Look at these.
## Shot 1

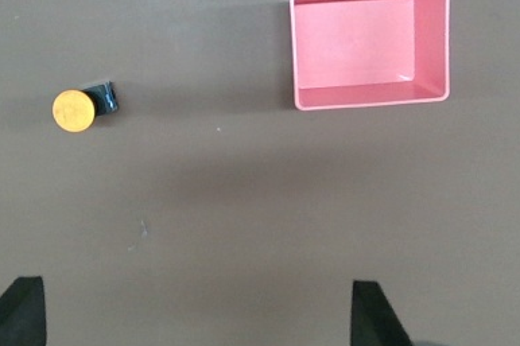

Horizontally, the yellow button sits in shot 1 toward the left.
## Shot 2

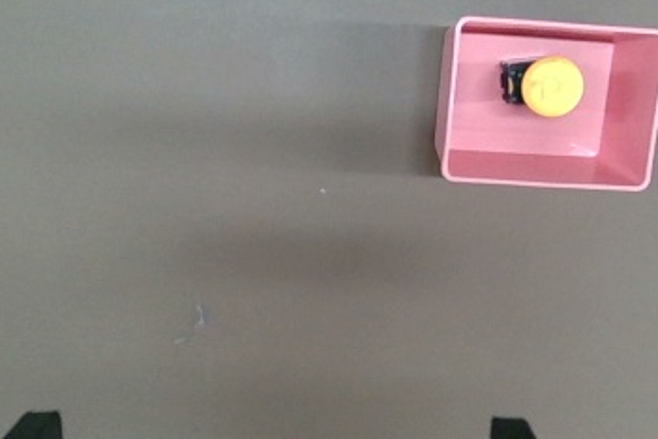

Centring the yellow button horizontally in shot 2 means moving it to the left.
